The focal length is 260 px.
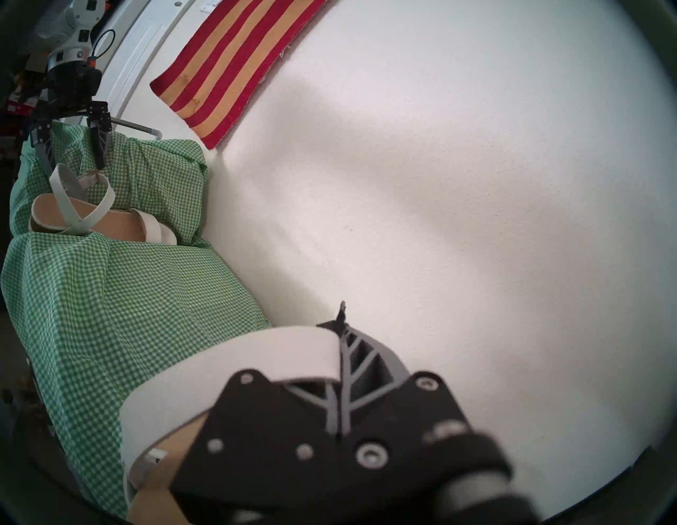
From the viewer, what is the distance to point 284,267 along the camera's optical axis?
0.48 m

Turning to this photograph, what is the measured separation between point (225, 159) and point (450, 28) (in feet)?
1.65

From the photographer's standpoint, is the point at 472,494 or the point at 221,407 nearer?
the point at 472,494

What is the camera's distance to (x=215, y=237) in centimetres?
55.3

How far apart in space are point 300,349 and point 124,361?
0.23 m

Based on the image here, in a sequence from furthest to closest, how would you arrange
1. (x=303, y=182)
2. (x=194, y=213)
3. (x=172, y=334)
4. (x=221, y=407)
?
1. (x=194, y=213)
2. (x=303, y=182)
3. (x=172, y=334)
4. (x=221, y=407)

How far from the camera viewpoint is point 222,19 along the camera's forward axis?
0.56 m

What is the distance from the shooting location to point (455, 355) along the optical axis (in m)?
0.37

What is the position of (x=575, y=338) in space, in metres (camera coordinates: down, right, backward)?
(0.114, 0.339, -0.302)

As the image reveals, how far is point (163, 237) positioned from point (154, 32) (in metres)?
1.10

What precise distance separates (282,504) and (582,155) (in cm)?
48.3

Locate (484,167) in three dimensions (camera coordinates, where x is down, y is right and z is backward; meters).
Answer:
(-0.131, 0.218, -0.354)

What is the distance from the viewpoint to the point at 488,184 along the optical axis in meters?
0.35

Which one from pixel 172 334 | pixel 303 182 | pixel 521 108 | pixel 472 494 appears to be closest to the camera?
pixel 472 494

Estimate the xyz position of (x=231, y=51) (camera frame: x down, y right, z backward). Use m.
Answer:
(-0.492, -0.247, -0.541)

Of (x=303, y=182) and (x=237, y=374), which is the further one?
(x=303, y=182)

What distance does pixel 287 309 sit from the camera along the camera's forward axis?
1.573 feet

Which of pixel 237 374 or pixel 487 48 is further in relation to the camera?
pixel 487 48

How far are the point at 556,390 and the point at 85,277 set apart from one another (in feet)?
2.04

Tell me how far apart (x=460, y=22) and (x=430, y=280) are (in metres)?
0.44

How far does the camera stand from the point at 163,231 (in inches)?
17.77

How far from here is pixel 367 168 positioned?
0.42 m

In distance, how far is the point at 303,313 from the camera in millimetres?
466
